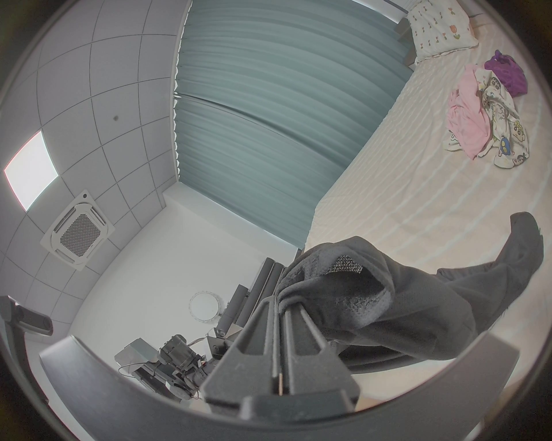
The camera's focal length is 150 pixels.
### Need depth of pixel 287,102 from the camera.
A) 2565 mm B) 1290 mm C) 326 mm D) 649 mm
B)

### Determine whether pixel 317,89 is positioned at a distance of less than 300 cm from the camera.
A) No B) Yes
B)

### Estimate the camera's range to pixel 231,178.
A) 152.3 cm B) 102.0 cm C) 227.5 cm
C)

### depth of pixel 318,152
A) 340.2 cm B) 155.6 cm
B)

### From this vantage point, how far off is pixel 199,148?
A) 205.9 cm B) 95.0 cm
A)

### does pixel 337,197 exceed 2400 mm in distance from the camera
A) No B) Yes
A)

